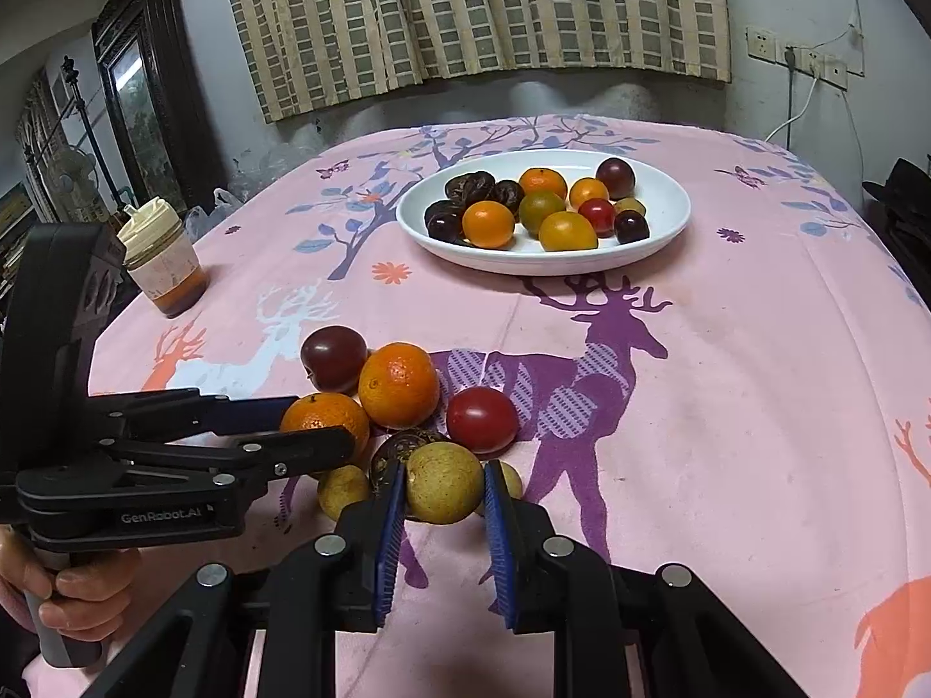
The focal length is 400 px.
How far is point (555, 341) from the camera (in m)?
0.220
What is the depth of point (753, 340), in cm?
18.4
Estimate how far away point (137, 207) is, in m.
1.419
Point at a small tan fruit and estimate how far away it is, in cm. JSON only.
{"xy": [443, 482], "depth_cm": 10.9}
